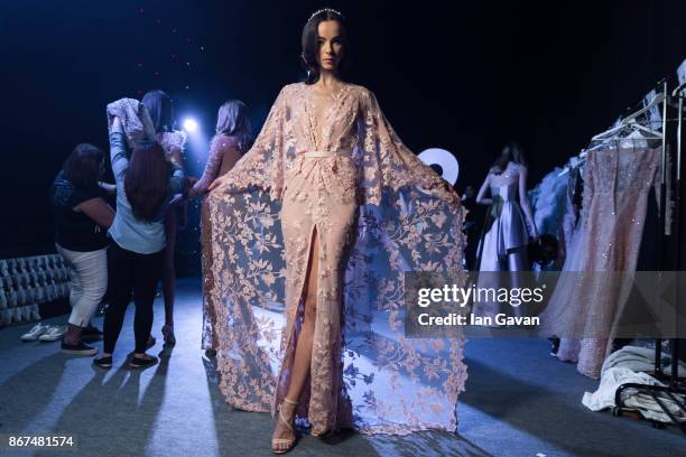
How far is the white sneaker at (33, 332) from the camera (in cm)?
360.5
